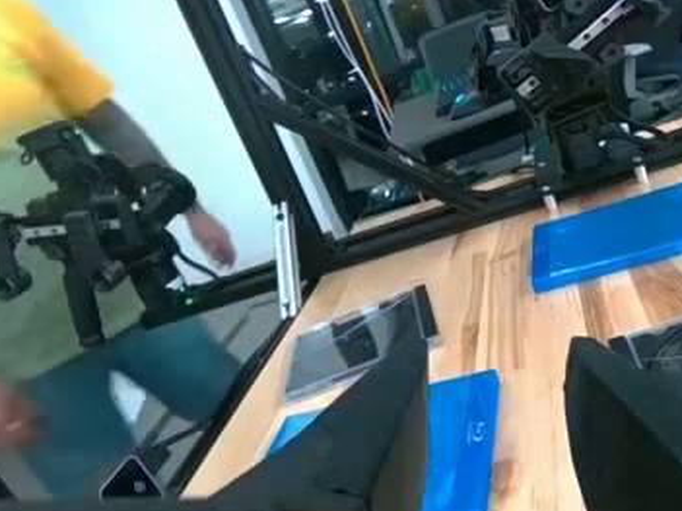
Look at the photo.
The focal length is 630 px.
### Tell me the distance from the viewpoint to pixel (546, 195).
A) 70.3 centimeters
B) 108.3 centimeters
A

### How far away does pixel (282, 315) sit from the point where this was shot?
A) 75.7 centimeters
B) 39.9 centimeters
A

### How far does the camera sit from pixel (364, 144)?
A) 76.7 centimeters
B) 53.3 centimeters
A

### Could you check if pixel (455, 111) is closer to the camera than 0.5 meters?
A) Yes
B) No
B

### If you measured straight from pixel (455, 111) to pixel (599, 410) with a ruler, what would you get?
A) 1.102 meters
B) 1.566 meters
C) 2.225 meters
A

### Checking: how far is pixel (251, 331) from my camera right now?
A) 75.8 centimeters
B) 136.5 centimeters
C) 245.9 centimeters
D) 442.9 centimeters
A

